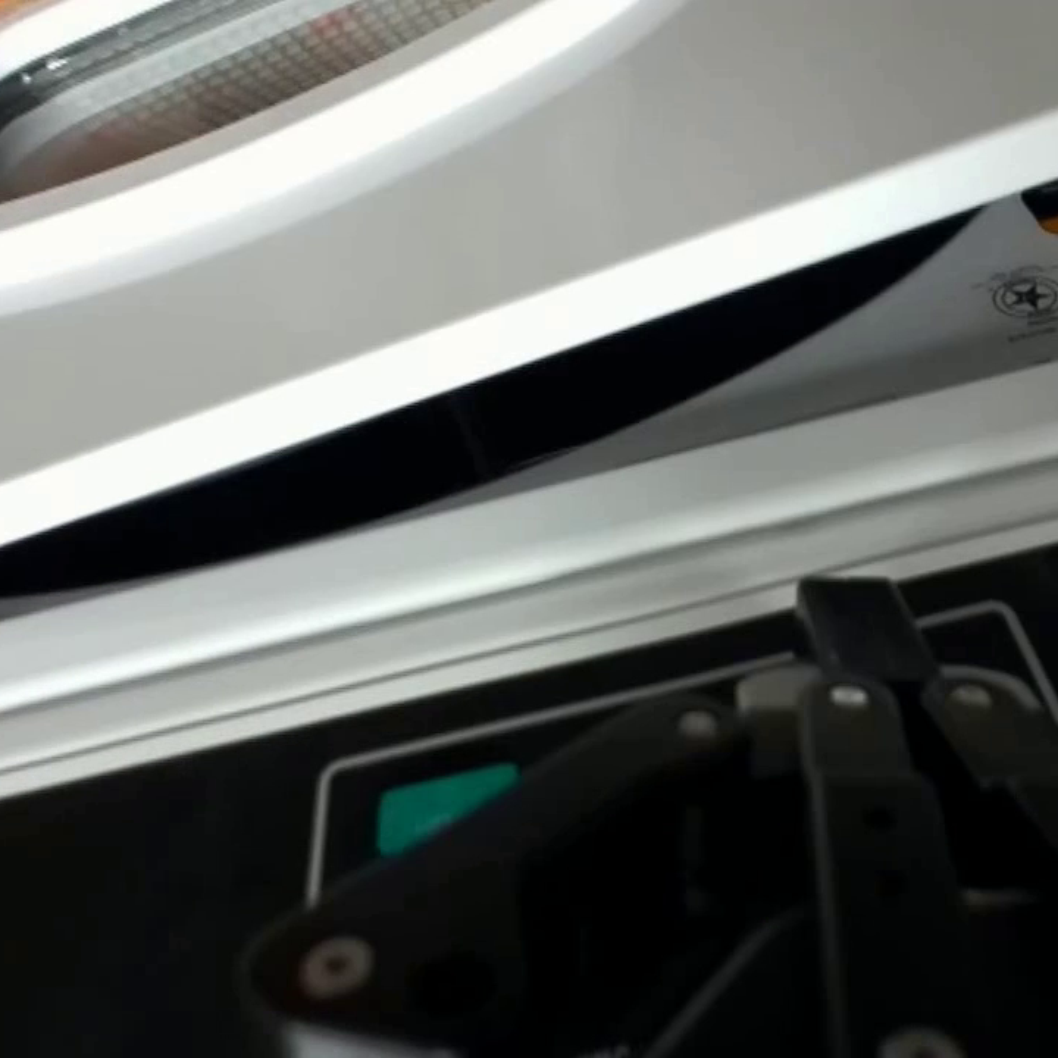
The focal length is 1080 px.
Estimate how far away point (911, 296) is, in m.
0.281
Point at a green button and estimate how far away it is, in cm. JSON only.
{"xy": [413, 803], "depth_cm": 17.9}
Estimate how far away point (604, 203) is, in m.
0.222
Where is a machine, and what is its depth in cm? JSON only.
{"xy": [335, 362], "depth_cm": 20.9}
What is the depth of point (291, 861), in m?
0.176
